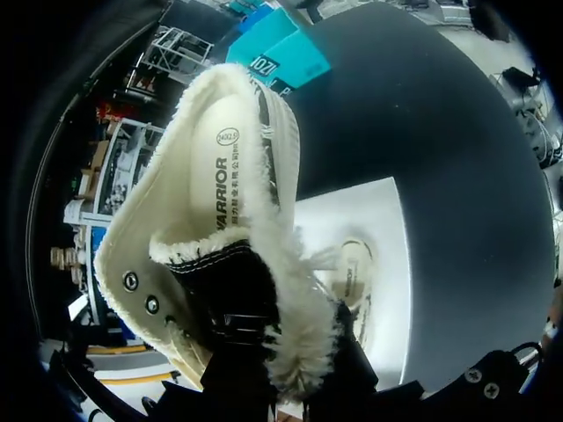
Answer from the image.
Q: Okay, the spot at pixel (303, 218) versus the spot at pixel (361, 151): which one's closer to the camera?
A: The spot at pixel (361, 151)
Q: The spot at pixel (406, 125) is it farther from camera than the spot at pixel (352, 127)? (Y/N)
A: N
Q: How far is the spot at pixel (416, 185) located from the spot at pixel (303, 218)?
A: 238 mm
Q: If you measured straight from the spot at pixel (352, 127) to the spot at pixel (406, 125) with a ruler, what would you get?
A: 118 mm
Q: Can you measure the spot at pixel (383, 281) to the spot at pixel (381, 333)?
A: 103 mm
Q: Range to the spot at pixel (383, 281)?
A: 275 mm
